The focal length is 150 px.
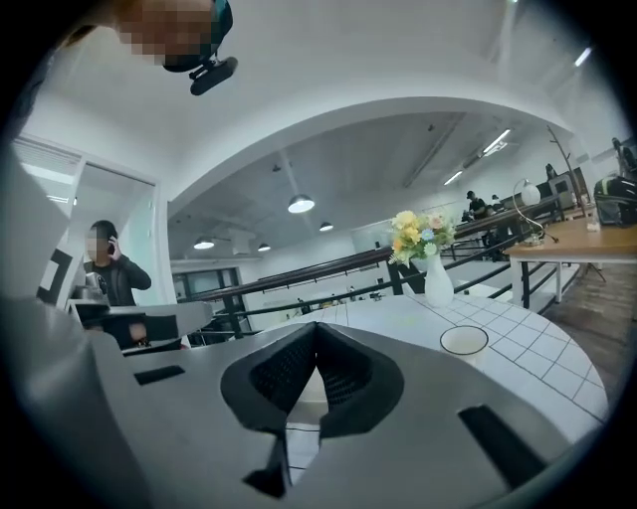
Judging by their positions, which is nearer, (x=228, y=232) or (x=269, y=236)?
(x=228, y=232)

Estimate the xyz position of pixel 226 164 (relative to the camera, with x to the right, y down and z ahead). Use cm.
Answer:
(-87.8, -83.4, 118.6)

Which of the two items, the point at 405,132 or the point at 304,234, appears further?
the point at 304,234

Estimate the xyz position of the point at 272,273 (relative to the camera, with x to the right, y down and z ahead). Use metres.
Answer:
(-1.862, 0.888, 5.868)

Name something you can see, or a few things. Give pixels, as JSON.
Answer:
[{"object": "cup", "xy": [464, 340]}]

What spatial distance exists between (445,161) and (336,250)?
16.073 feet

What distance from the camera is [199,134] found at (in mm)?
1331

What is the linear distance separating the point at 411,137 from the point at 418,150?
0.70 metres

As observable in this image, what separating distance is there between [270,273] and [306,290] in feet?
5.25

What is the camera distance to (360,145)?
9.637 feet

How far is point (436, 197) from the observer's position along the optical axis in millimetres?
4602

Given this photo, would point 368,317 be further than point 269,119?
No

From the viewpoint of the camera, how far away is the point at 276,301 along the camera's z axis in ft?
20.00

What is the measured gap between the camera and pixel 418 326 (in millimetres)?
372

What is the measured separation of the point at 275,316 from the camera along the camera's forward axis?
5.33 meters

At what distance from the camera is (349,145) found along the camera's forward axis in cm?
289.1

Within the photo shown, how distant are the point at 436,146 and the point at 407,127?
1305mm

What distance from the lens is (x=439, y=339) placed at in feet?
0.92
